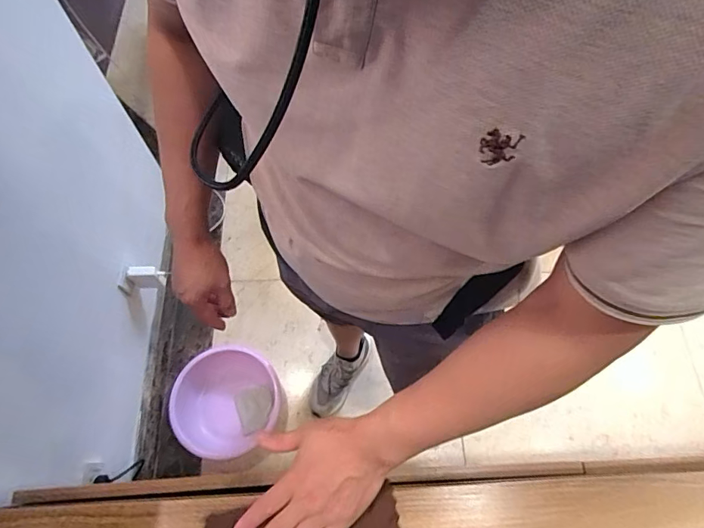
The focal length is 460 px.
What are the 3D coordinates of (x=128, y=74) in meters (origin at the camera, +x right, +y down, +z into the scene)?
(-0.900, -0.760, 1.819)

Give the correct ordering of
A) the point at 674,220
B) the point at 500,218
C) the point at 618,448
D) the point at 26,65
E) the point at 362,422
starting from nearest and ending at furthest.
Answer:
the point at 674,220, the point at 500,218, the point at 362,422, the point at 26,65, the point at 618,448

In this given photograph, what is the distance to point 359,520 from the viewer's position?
0.48 m

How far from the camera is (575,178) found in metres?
0.23

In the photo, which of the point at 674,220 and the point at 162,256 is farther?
the point at 162,256

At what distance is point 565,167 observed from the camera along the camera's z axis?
23.0 centimetres

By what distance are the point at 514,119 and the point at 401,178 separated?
0.08 m

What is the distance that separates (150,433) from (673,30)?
137.3cm

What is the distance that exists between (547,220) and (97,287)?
114.1 centimetres

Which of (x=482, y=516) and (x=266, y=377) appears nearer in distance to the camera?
(x=482, y=516)

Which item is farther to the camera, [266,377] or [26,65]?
[266,377]

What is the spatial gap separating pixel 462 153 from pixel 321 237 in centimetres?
18.3

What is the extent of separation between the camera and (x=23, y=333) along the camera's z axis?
0.91 metres

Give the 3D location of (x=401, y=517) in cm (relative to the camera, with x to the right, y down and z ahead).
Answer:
(5.2, 26.8, 48.2)

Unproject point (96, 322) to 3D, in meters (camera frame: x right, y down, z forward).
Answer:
(-0.623, 0.143, 1.103)

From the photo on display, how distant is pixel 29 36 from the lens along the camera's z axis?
0.90 m

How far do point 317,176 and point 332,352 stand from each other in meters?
1.12

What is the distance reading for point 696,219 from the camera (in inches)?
9.02

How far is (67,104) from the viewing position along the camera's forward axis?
102.9cm

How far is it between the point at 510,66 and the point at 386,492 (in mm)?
442

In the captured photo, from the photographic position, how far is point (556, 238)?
0.922 ft

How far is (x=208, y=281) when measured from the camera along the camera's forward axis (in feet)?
1.87

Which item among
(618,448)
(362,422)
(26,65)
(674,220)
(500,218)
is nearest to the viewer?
(674,220)
